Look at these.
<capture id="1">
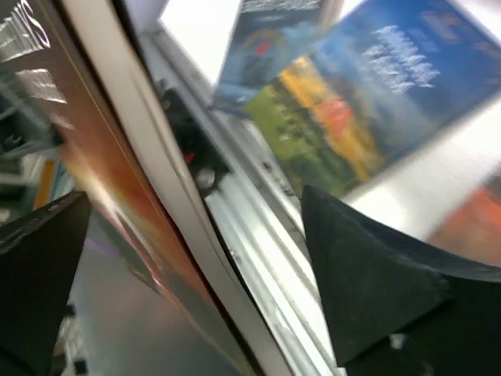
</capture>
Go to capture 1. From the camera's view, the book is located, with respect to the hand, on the right.
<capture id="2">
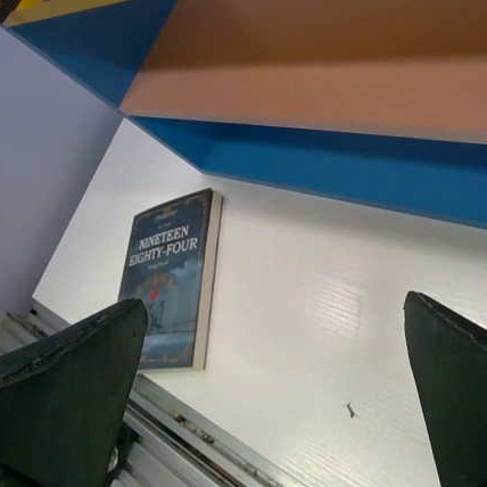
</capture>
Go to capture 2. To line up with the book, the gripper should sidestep left.
